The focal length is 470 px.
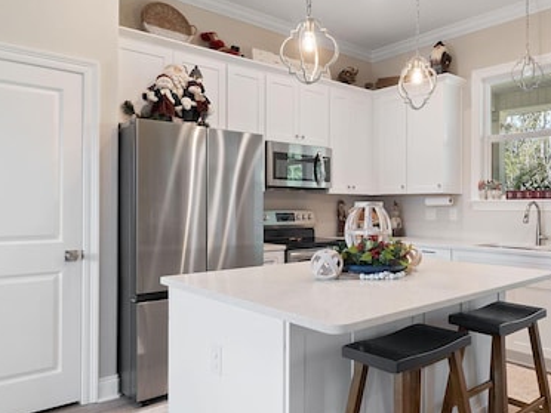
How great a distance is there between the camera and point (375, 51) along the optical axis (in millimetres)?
5289

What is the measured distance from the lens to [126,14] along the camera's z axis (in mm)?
3818

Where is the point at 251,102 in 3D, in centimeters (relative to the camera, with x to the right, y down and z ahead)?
(-19, -88, 410)

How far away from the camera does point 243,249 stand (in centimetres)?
339

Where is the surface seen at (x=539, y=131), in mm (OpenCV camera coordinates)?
(2366, -678, 3914)

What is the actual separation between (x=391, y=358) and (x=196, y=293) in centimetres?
87

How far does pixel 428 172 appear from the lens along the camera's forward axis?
4423 mm

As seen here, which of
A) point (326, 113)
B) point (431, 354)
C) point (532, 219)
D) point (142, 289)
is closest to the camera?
point (431, 354)

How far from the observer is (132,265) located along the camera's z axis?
10.0 feet

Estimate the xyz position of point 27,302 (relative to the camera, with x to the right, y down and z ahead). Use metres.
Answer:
(-1.39, 0.55, 2.95)

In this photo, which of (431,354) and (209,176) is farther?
(209,176)

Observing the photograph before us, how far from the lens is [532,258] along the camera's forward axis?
10.8 feet

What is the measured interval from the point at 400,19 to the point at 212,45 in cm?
181

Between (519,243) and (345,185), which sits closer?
(519,243)

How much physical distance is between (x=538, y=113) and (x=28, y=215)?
3971 millimetres

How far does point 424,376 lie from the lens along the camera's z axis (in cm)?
206

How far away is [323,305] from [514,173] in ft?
10.9

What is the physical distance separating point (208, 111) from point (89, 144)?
88 cm

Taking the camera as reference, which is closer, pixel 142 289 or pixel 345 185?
pixel 142 289

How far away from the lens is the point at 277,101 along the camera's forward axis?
168 inches

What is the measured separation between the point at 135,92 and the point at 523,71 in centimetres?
320

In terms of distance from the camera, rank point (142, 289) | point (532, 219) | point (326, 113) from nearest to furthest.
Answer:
1. point (142, 289)
2. point (532, 219)
3. point (326, 113)

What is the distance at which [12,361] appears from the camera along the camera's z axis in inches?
114
